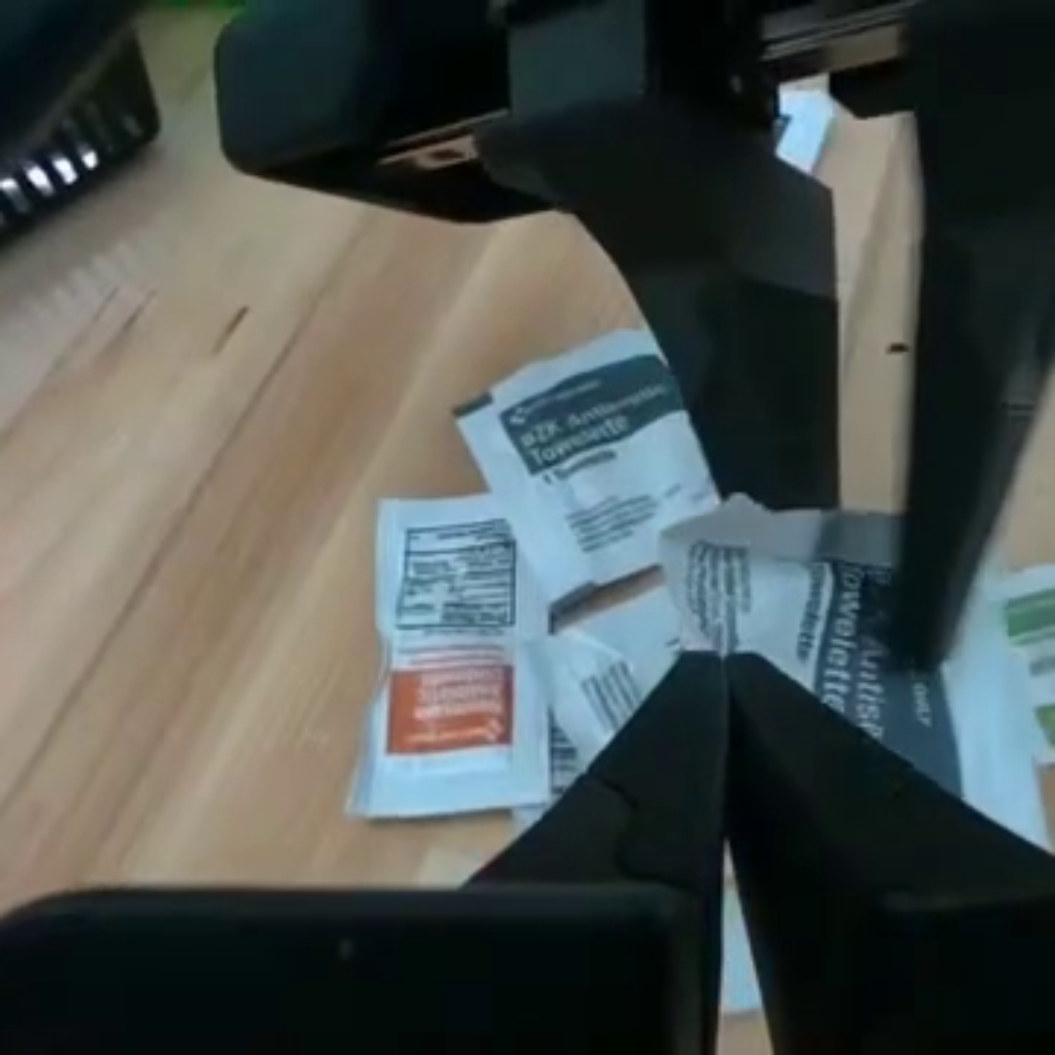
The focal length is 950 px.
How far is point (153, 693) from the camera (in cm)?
17.3
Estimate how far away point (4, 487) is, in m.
0.203
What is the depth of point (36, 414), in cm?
21.4
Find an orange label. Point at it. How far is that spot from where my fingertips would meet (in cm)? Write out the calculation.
Where the fingertips would meet: at (727, 703), depth: about 11.0 cm
Orange label: at (452, 701), depth: about 16.7 cm
Ahead = object depth - fingertip depth = 16.7 - 11.0 = 5.7 cm
Right of the fingertips: about -4.3 cm
Down from the fingertips: about 1.0 cm
Straight-line distance = sqrt(ahead^2 + right^2 + down^2) = sqrt(5.7^2 + (-4.3)^2 + 1.0^2) = 7.2 cm
